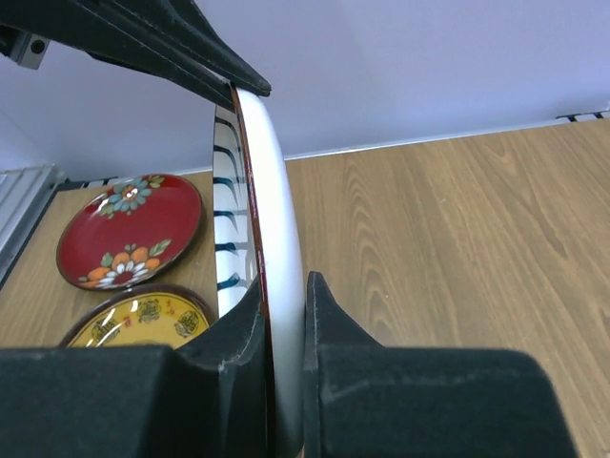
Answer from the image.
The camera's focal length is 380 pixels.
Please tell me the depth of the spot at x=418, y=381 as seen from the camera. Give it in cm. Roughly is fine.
roughly 3 cm
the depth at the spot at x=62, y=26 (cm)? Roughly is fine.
roughly 11 cm
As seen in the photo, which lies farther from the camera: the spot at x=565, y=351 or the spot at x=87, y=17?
the spot at x=565, y=351
